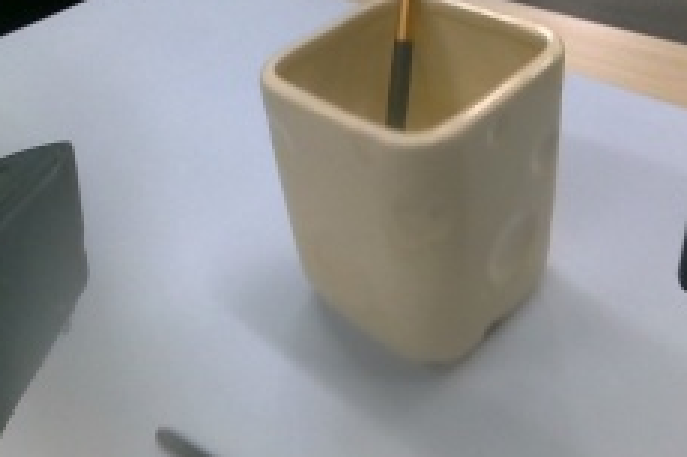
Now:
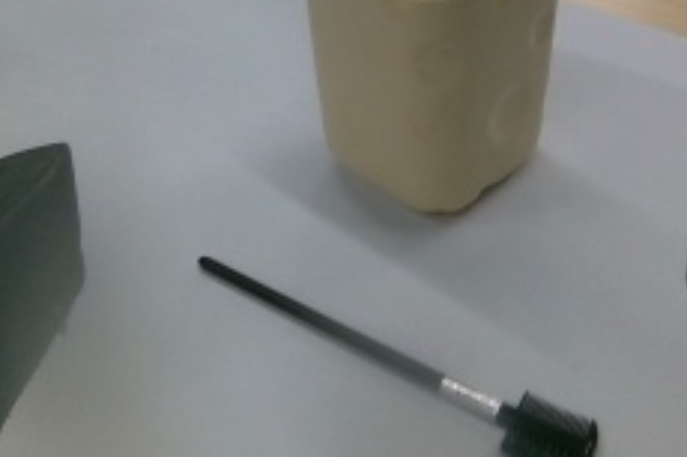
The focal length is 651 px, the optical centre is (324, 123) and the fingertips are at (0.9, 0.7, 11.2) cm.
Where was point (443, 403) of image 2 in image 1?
out of view
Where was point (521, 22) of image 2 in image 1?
[520, 150]
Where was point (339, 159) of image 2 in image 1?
[318, 292]
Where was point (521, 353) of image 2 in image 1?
out of view
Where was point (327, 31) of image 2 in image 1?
[293, 165]
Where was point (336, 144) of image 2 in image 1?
[314, 280]
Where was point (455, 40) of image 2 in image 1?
[442, 188]
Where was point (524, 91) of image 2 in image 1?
[527, 220]
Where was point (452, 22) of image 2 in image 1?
[437, 169]
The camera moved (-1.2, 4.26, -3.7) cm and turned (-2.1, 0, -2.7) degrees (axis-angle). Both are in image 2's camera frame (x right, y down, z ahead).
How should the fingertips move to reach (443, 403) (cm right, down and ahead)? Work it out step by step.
Same point in image 1: out of view, so can't triangulate
Depth: about 21.8 cm
Right of the camera = (x - centre x) * depth / focal length = (443 - 324) * 21.8 / 651 = 4.0 cm
Down from the camera = (y - centre y) * depth / focal length = (403 - 123) * 21.8 / 651 = 9.4 cm
Offset = (right, down, depth) - fingertips = (4.0, 9.4, 21.8) - (0.9, 0.7, 11.2) = (3.1, 8.7, 10.6) cm
Between the fingers? no
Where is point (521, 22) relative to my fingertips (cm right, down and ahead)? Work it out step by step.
Same point in image 1: (520, 150)
Lens distortion: small
Corrected for the turn = (520, 150) rotated by (2.1, 0, 2.7) degrees = (519, 135)
Shift in y = 135 - 22 = 113 px
Pixels from centre = 135 - 123 = 12 px
Depth = (focal length * move down - pixels from centre * move ahead) / shift = (651 * 4.26 - 12 * (-3.7)) / 113 = (2773.26 - (-44.4)) / 113 = 2817.66 / 113 = 24.9 cm
Right of the camera = (x - centre x) * depth / focal length = (521 - 324) * 24.9 / 651 = 7.5 cm
Down from the camera = (y - centre y) * depth / focal length = (22 - 123) * 24.9 / 651 = -3.9 cm
Offset = (right, down, depth) - fingertips = (7.5, -3.9, 24.9) - (0.9, 0.7, 11.2) = (6.6, -4.6, 13.7) cm
Between the fingers? no
